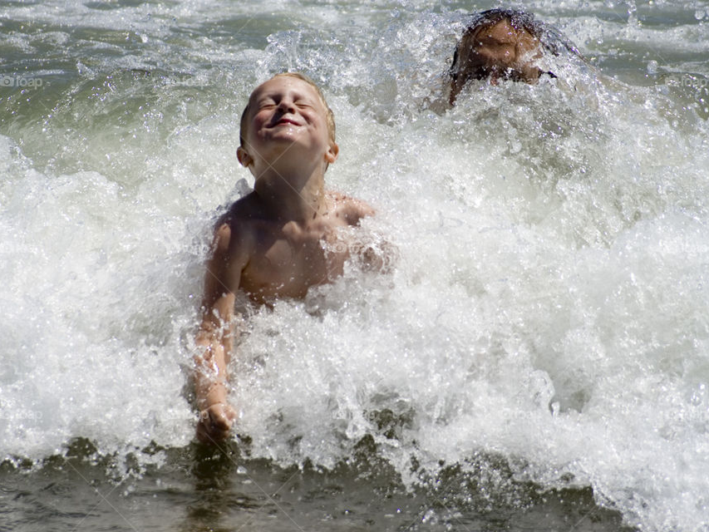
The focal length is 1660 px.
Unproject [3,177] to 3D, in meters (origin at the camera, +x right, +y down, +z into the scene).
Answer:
(-1.74, -0.44, 8.20)

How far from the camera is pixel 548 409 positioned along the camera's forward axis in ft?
17.6

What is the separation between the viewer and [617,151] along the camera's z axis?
8.47 m

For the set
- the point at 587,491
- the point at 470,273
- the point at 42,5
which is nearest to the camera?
the point at 587,491

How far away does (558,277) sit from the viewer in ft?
21.6

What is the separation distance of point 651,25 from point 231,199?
9.47 metres

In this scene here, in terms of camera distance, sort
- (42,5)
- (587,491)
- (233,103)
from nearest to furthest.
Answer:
(587,491) → (233,103) → (42,5)

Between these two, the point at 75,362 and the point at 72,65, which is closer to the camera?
the point at 75,362

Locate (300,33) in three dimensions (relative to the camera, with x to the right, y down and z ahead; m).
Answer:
(-0.42, -1.82, 12.99)

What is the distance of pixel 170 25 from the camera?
14718mm

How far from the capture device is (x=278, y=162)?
6.34 metres

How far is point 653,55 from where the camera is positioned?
13346mm

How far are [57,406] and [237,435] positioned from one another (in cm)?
58

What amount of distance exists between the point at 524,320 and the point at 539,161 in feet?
7.97

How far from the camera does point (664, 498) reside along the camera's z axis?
4.61 metres

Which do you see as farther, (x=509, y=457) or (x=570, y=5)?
(x=570, y=5)

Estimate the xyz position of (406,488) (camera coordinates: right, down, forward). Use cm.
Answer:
(15, 64, 477)

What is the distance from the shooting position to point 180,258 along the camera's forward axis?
6435mm

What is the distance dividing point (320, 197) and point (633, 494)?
7.92 ft

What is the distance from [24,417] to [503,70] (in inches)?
188

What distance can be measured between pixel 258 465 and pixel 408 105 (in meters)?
5.15

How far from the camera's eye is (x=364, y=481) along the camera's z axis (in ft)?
15.9

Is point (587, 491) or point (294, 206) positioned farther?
point (294, 206)
